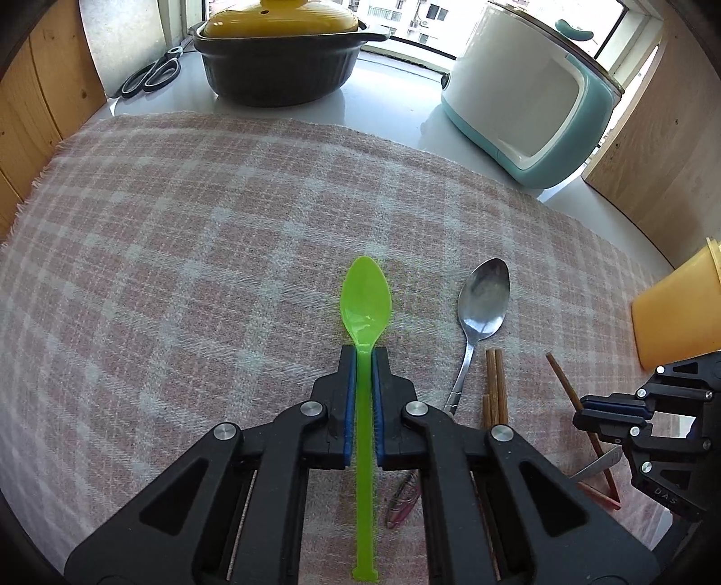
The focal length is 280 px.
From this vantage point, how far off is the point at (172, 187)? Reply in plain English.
I'd say 0.150 m.

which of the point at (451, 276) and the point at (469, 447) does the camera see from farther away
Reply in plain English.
the point at (451, 276)

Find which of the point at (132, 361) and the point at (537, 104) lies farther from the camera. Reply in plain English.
Probably the point at (537, 104).

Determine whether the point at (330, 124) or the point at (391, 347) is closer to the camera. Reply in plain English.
The point at (391, 347), by the look of it.

